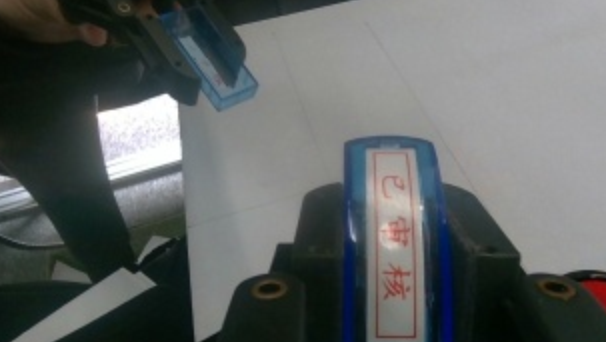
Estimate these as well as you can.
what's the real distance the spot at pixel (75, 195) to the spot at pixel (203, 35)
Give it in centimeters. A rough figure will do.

Just about 30 centimeters.

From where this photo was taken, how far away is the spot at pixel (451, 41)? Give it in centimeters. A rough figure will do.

About 41 centimeters from the camera.

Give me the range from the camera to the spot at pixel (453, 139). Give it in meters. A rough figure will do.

Looks like 0.32 meters.

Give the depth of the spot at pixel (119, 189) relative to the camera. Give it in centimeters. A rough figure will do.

I'd say 138 centimeters.

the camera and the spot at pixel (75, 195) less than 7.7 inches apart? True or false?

False.

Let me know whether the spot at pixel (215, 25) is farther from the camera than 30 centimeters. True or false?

False.

